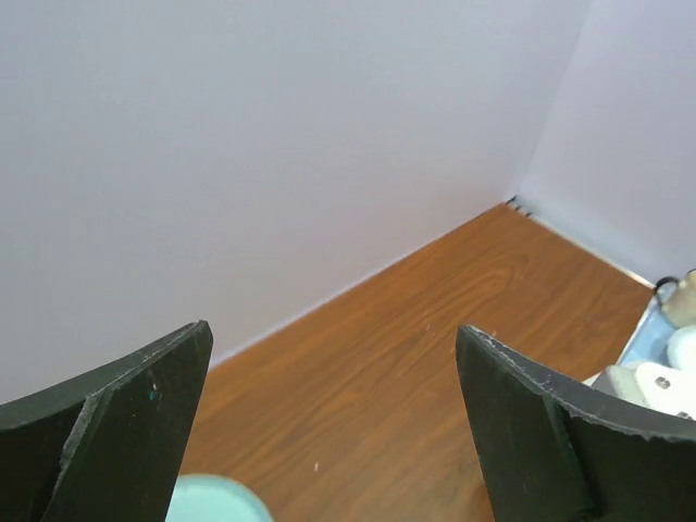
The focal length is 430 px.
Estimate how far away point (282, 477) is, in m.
0.51
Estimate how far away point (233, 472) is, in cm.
51.1
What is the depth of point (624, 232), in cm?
87.8
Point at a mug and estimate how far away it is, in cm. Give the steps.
Position in the image: (678, 307)
Edges: (674, 277), (674, 325)
Size in the image = 325 - 277 = 48 px
Actual size ≈ 8.4 cm
Distance from the camera = focal length · actual size / size in the image = 430 · 8.4 / 48 = 75.2 cm
